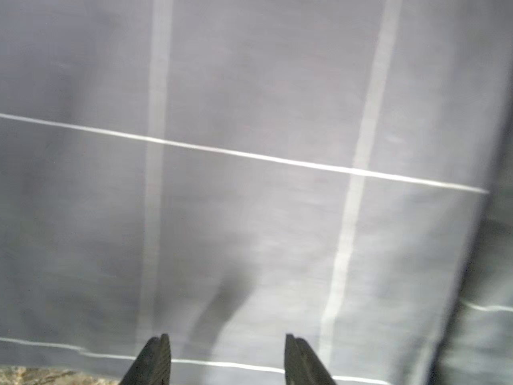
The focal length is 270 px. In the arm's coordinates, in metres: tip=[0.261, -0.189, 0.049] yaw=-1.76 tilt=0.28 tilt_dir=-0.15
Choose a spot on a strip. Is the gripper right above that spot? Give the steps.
Strip: at (337, 169)
Going straight down, the gripper lands at: (233, 296)
Error right in the picture ≈ 0.043 m
Error up in the picture ≈ 0.058 m
Picture right, in the arm's axes = (cos(yaw), sin(yaw)) = (cos(-1.76), sin(-1.76)) = (-0.188, -0.982)
Picture up, in the arm's axes = (-sin(yaw), cos(yaw)) = (0.982, -0.188)
Move = error right × picture right + error up × picture up = 0.043 × (-0.188, -0.982) + 0.058 × (0.982, -0.188) = (0.049, -0.053) m
Target = tip + move = (0.261, -0.189) + (0.049, -0.053) = (0.310, -0.242) m
Distance to move = √(0.049² + (-0.053)²) = 0.072 m
Lined up (within 0.02 m)? 0.072 ≥ 0.02, so no
